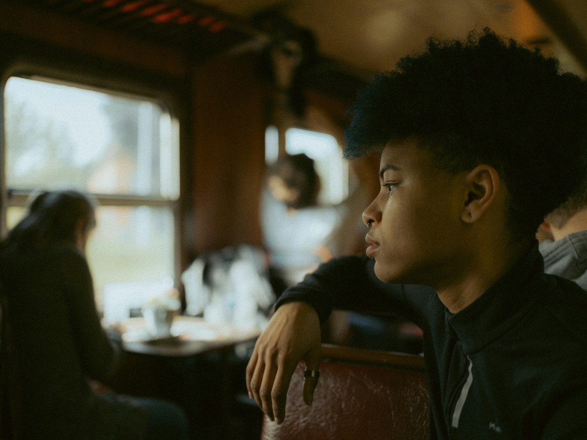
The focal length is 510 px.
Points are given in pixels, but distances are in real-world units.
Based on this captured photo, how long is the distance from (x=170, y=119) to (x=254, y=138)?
894 mm

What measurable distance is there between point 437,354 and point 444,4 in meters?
3.14

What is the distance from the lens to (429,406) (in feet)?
3.21

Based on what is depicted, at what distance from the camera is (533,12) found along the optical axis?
10.9ft

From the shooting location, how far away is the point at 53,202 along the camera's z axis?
2.13 meters

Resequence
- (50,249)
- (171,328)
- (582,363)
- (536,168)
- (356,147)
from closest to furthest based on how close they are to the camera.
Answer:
1. (582,363)
2. (536,168)
3. (356,147)
4. (50,249)
5. (171,328)

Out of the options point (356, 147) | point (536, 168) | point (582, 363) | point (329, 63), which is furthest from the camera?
point (329, 63)

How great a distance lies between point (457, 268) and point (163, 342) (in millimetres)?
1833

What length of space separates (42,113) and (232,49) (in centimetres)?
142

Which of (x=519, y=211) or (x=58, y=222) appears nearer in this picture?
(x=519, y=211)

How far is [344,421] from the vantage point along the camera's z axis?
1041mm

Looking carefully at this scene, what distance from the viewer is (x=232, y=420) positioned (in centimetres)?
353

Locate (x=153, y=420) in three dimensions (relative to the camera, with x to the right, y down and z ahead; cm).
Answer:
(-59, 84, 212)

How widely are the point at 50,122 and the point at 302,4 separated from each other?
6.03 feet

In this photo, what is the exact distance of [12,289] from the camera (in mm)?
1860

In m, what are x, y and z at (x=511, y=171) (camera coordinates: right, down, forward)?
(0.34, -0.08, 0.81)

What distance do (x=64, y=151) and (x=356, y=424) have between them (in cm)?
270

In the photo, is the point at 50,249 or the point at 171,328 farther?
the point at 171,328

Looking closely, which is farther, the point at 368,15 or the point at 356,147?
the point at 368,15

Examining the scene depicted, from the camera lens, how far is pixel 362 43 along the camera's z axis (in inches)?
168

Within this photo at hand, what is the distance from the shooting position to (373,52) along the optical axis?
14.9ft

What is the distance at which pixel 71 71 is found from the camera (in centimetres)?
298

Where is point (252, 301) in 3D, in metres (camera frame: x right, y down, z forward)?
(-0.29, 0.56, 3.51)
